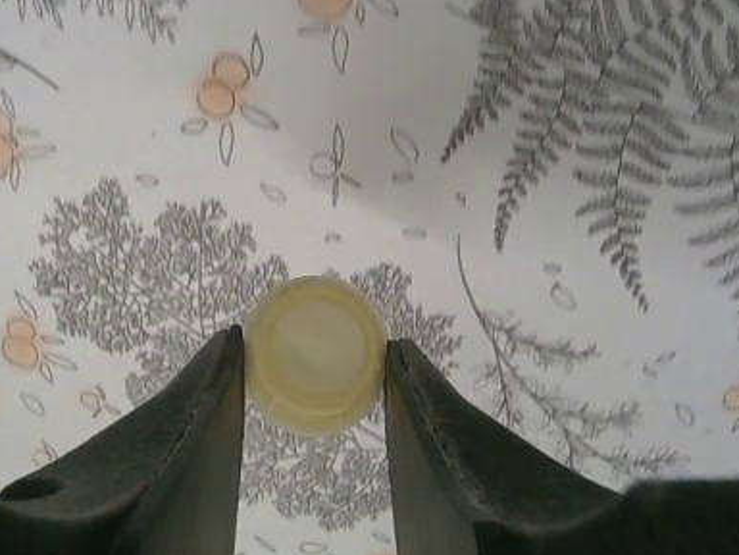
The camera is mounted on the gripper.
**Find the distance between the pale cap located at (316,349) and the camera. Measure in centimetres.**
14.9 cm.

**Can you estimate how far the pale cap located at (316,349) is from point (691,353)? Measure in centimetres.**
11.7 cm.

**From this vantage point, how far off is point (691,353)? Measure in centimetres.**
21.2 cm.

**Along the viewing direction, how far away is point (662,411)? Measure in centimetres.**
21.9 cm.

**distance from point (662,411) to point (418,218)? Measure in centimetres.**
9.0 cm.

**For this image, is point (601,324) less than 30 cm away from the camera? Yes or no?**
Yes.

**Where along the depth axis is point (181,203), counting from the camera? Measure in centimetres.**
19.7 cm.

